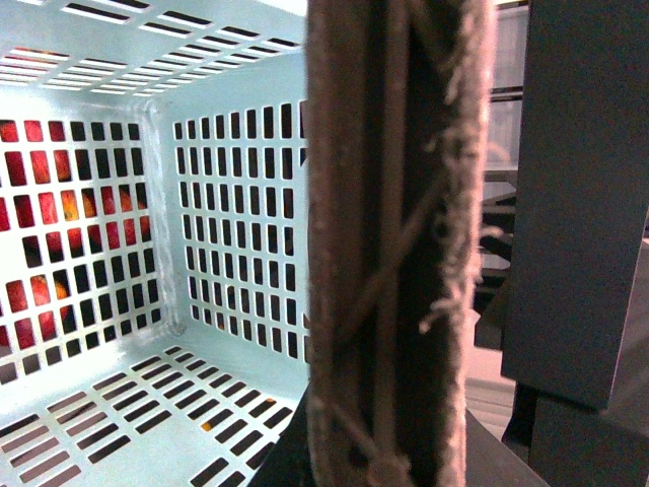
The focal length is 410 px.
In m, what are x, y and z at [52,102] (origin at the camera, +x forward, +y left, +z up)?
(0.271, 0.184, 0.099)

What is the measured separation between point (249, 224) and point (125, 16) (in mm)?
164

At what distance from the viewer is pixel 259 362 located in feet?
1.09

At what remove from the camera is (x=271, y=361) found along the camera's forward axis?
1.087 feet

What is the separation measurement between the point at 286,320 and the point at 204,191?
4.82 inches

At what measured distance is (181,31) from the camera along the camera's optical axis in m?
0.19

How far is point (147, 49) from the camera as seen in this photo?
21.0cm

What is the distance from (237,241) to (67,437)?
0.574 feet

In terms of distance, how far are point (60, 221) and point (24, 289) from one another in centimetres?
5.3

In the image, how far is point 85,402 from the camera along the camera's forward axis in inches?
11.56

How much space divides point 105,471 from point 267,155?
8.88 inches

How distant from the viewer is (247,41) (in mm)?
209

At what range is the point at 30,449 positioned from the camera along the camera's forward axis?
0.26 m

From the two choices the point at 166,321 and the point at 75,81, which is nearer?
the point at 75,81

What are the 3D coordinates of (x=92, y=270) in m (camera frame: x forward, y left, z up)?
(0.316, 0.182, -0.017)

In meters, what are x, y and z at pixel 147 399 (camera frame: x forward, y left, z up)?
(0.299, 0.131, -0.112)

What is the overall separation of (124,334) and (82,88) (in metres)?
0.20

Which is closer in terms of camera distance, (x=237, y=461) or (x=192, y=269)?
(x=237, y=461)

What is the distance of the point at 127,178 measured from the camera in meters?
0.33

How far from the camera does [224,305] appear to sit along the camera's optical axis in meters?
0.35
